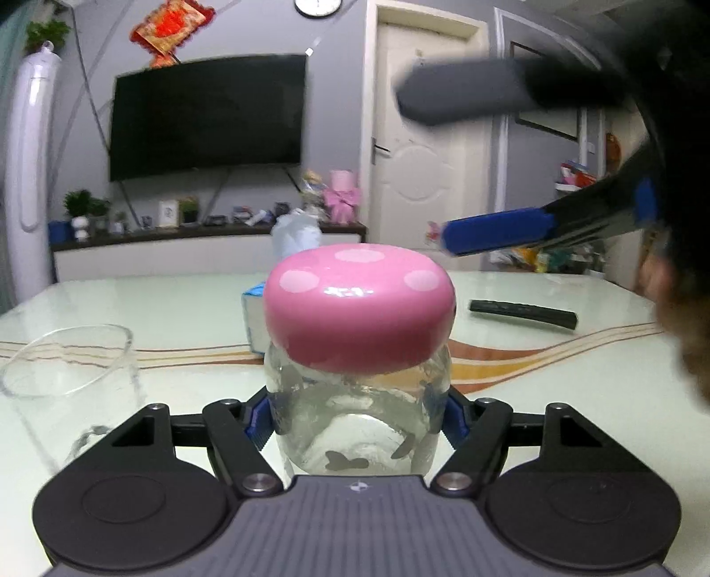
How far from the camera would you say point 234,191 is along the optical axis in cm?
179.7

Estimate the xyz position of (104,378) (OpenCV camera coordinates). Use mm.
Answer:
(-104, 29, 105)

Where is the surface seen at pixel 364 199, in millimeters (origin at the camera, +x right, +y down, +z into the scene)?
(44, -701, 2046)

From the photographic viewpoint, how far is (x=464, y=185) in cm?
247.2

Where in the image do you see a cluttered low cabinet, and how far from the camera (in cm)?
(177,248), 149.7 cm

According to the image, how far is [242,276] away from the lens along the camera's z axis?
0.584 metres

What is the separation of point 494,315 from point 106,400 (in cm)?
41.7

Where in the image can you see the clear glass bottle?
(356, 408)

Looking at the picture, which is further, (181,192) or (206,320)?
(181,192)

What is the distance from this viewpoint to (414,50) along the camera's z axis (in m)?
1.962

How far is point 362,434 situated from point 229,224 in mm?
1856

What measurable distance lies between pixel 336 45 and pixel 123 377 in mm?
2282

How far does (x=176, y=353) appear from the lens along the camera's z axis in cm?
28.0

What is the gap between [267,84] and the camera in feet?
5.025

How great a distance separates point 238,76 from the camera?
57.96 inches

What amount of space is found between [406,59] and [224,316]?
2.536 m

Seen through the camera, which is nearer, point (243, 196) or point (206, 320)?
point (206, 320)

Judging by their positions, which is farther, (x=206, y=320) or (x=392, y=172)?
(x=392, y=172)

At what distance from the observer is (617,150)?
2.525 metres
